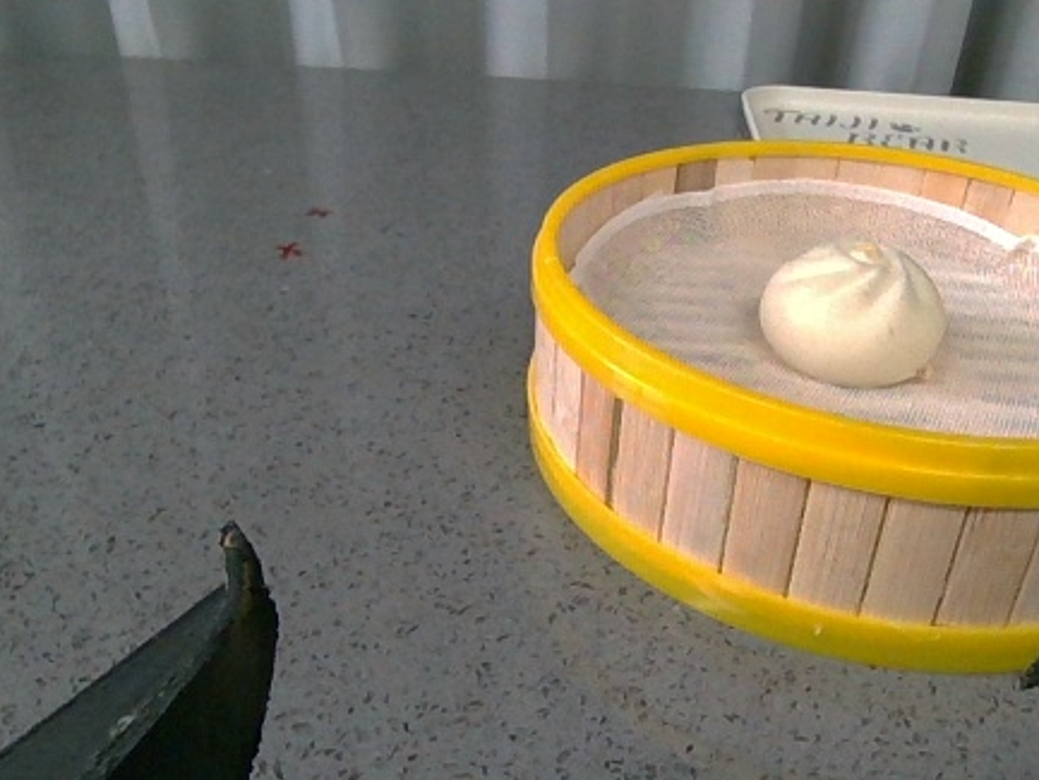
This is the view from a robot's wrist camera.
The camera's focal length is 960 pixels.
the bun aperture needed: 5.6 centimeters
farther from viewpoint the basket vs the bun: the bun
